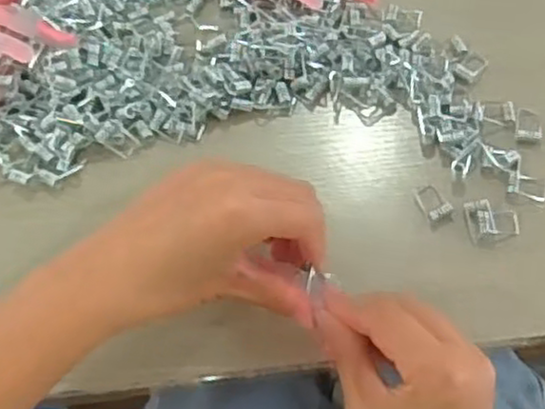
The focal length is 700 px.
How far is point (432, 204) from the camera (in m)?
0.387
